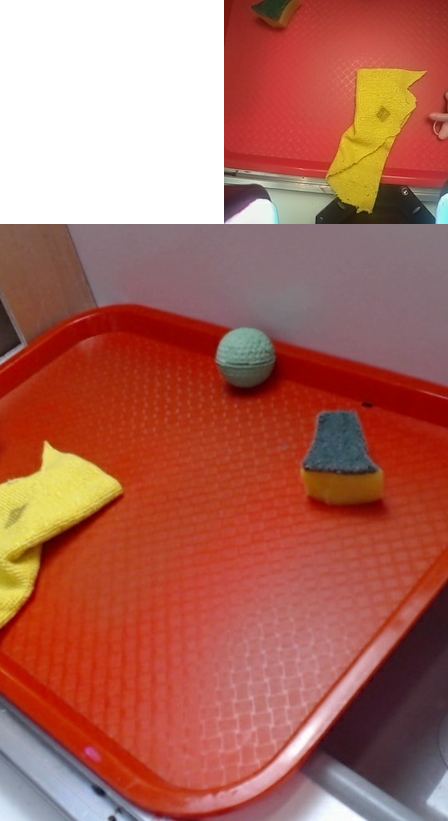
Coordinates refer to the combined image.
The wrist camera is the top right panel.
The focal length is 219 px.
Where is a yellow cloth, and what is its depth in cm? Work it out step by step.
Position in the image: (376, 133)
Edges: (352, 205), (392, 69)
Apparent size = √((392 - 352)² + (205 - 69)²) = 142 px
True size ≈ 18.0 cm
Depth = focal length × true size / apparent size = 219 × 18.0 / 142 = 27.8 cm
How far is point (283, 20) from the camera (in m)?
0.29
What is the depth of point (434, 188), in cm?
28.2
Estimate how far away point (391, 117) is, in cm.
27.6
